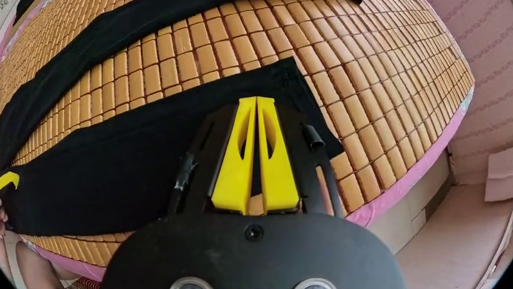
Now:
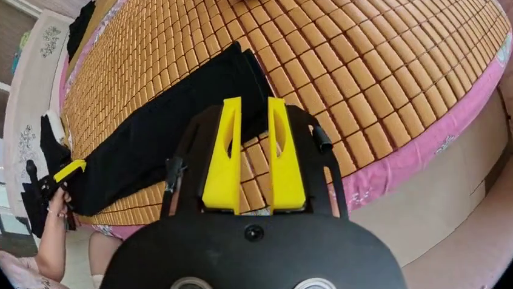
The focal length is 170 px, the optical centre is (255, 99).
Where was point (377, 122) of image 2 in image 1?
[369, 164]
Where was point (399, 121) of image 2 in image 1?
[387, 163]
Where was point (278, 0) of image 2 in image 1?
[273, 10]
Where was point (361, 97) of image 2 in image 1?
[355, 137]
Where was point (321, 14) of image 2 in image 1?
[320, 39]
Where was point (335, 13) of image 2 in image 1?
[335, 42]
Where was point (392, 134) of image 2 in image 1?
[381, 175]
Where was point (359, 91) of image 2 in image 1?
[354, 131]
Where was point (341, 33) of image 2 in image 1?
[340, 65]
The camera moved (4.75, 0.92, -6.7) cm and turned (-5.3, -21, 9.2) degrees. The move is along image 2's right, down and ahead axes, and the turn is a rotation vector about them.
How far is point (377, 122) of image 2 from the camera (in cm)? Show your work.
In image 1: (369, 164)
Lens distortion: too large to triangulate
Depth: about 18.1 cm
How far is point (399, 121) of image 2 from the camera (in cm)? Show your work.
In image 1: (387, 163)
Lens distortion: too large to triangulate
Depth: about 16.8 cm
